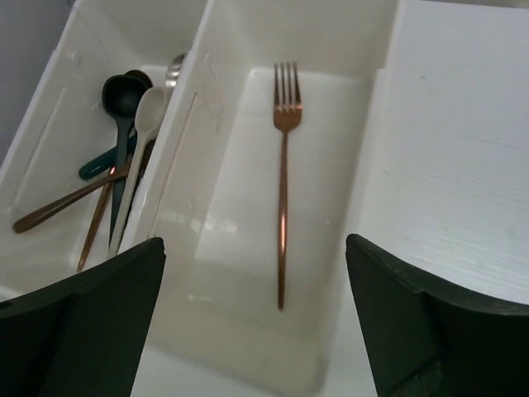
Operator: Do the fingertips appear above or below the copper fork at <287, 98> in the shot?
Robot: below
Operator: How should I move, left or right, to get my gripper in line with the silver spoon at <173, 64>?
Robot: left
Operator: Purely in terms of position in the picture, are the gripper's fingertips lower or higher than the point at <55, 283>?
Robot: higher
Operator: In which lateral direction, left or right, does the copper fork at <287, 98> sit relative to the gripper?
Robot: right
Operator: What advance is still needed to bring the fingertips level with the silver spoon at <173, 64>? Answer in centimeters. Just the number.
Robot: 24.3
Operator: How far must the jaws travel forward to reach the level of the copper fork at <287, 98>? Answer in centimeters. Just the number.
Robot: 18.8
